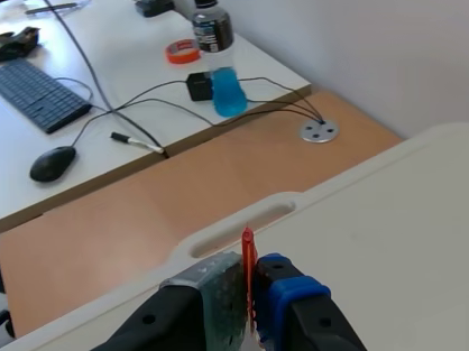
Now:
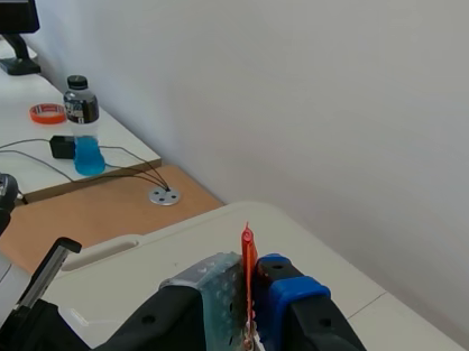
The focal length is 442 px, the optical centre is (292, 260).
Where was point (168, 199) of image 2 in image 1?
[324, 134]
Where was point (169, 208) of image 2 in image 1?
[327, 145]
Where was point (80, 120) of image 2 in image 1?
[213, 47]
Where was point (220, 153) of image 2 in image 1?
[389, 62]
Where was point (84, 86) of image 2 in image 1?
[213, 2]
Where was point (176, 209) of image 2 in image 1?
[335, 146]
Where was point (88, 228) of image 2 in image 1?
[236, 182]
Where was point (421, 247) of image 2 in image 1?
out of view
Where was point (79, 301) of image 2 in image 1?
hidden
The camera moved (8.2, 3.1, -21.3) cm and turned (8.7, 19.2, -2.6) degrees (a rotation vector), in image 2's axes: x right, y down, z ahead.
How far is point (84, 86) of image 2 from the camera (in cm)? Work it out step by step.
Same point in image 1: (213, 2)
Lens distortion: too large to triangulate
Estimated depth ≈ 93.4 cm
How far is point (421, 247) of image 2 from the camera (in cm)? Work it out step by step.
Same point in image 1: out of view, so can't triangulate
Estimated depth ≈ 69.9 cm
